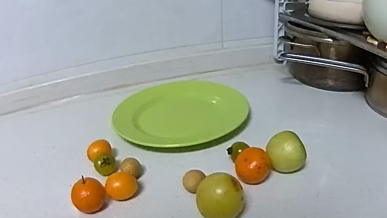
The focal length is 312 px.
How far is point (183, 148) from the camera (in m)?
0.424
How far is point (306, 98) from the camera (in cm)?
55.7
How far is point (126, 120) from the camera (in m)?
0.469
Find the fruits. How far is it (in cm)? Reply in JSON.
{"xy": [220, 196], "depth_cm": 29.1}
